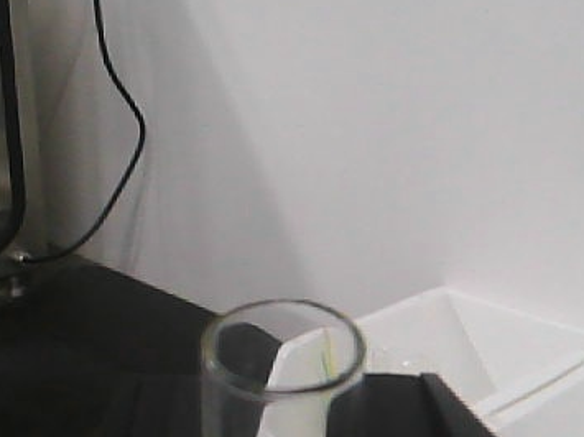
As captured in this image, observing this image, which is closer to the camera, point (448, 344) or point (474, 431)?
point (474, 431)

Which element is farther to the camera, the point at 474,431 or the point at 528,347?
the point at 528,347

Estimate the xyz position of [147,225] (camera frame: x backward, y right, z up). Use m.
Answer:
(-1.038, -0.185, -0.010)

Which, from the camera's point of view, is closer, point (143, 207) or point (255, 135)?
point (255, 135)

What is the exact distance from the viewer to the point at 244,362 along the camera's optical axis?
0.104m

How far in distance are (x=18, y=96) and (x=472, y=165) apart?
0.553 metres

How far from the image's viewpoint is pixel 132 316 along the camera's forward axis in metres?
0.954

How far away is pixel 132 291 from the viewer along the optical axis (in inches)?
40.60

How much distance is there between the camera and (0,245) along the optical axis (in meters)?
0.970

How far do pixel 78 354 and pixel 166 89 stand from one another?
1.066 ft

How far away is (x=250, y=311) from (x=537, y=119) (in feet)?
1.820

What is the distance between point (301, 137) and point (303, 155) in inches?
0.72

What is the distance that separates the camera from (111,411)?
105 millimetres

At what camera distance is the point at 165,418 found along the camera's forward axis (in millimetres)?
101

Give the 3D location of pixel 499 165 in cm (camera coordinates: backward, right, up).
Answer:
(-65.6, 16.6, 4.3)

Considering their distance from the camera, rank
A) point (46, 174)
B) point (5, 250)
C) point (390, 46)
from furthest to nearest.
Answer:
1. point (46, 174)
2. point (5, 250)
3. point (390, 46)

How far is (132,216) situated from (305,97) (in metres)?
0.355

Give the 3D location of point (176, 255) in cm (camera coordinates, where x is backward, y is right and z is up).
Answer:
(-100.2, -14.2, -4.6)

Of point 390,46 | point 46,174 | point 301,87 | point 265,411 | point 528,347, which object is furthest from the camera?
point 46,174

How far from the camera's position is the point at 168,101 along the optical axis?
96.5 cm

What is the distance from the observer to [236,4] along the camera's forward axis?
858 mm

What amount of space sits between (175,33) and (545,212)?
1.629 feet

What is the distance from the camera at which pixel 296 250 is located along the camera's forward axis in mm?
846
